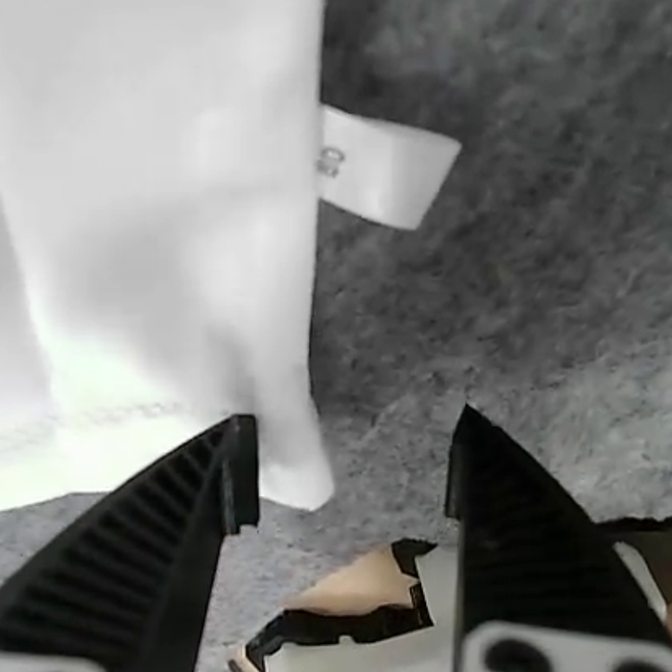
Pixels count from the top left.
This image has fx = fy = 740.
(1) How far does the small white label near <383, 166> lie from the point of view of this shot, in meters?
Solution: Estimated at 0.106 meters.
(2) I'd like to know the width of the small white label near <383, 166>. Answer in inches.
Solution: Close to 0.7 inches.
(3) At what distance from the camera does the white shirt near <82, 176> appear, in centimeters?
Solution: It's 10.4 centimeters away.
